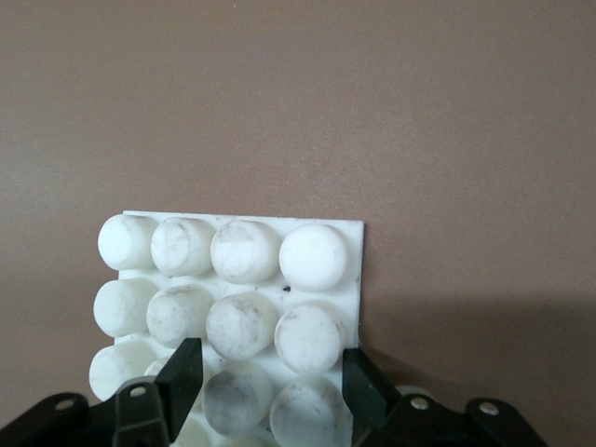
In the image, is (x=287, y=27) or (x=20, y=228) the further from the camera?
(x=20, y=228)

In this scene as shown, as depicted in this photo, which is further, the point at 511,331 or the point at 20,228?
the point at 20,228

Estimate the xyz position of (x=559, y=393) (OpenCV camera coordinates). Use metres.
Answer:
(0.095, 0.062, 0.131)

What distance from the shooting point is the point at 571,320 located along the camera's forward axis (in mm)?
131

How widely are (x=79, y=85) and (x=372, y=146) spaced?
18.6 cm

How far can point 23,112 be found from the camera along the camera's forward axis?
23.5 cm

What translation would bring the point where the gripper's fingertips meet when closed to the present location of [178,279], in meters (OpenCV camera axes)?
(-0.048, -0.033, 0.009)

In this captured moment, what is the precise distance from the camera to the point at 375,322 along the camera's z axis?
0.154 metres

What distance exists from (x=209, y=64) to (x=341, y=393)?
0.171m

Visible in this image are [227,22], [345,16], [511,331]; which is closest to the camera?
[511,331]

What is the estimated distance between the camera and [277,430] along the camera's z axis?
144 millimetres

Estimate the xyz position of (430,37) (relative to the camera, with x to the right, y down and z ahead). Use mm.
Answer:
(55, -80, 152)

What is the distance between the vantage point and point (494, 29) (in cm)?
14.4

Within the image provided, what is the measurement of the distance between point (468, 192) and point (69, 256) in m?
0.221

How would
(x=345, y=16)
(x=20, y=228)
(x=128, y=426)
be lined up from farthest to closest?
(x=20, y=228), (x=345, y=16), (x=128, y=426)

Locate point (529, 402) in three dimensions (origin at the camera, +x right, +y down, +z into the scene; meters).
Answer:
(0.086, 0.067, 0.134)

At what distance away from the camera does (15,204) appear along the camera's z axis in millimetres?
234

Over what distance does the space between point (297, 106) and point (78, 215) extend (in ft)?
0.483

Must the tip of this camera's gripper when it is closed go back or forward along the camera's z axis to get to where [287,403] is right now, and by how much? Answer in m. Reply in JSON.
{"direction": "back", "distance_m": 0.020}

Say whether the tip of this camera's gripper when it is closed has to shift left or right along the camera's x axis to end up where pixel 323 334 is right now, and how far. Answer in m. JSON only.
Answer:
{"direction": "right", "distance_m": 0.020}

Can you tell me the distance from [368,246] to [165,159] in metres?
0.118

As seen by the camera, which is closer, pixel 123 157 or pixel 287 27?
pixel 287 27

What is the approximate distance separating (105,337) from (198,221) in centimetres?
9.8

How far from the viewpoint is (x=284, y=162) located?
17.1cm

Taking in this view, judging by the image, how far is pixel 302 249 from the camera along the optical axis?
0.142 meters

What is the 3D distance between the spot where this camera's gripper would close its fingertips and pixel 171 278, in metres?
0.062

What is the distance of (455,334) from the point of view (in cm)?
14.4
